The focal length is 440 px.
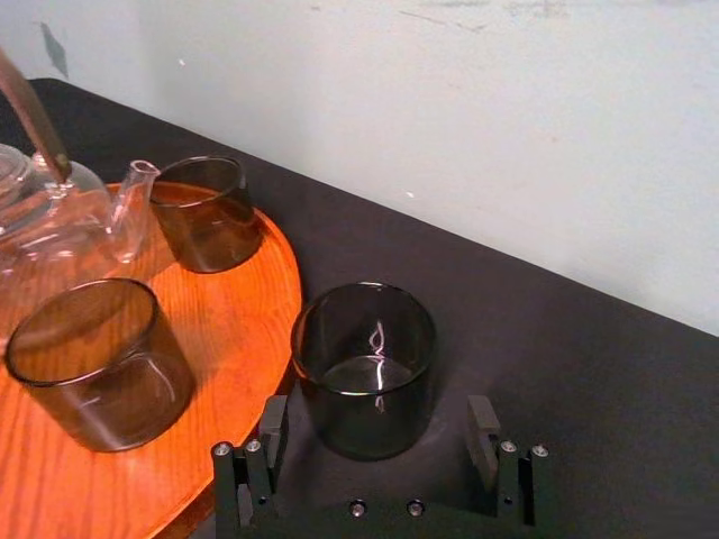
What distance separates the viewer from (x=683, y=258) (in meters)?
0.27

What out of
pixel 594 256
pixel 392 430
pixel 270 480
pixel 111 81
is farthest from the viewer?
pixel 111 81

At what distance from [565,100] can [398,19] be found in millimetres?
122

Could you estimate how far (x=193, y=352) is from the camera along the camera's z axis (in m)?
0.27

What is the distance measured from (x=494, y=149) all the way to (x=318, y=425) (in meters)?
0.21

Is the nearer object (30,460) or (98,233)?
(30,460)

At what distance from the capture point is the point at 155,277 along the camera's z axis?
1.054 feet

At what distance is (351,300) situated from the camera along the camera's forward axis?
0.745ft

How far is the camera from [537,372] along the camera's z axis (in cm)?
25.2

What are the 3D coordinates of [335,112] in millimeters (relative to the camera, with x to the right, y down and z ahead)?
(-23, -139, 375)

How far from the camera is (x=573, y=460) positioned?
0.694 ft

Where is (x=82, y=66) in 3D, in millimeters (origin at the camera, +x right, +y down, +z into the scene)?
(-420, -315, 658)

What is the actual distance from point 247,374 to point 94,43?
58.3cm

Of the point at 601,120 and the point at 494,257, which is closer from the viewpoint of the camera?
the point at 601,120

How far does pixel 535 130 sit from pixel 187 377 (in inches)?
10.08

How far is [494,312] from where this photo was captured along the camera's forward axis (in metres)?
0.29

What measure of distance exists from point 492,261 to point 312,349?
0.545ft

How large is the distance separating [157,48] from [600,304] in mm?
517

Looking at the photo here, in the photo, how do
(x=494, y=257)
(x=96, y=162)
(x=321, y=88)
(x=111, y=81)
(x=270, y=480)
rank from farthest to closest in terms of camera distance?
1. (x=111, y=81)
2. (x=96, y=162)
3. (x=321, y=88)
4. (x=494, y=257)
5. (x=270, y=480)

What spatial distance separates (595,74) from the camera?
0.790 feet

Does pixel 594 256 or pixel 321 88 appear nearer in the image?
pixel 594 256

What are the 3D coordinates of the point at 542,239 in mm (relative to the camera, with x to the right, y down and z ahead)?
(130, -26, 320)

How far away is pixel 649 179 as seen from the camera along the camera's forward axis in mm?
254
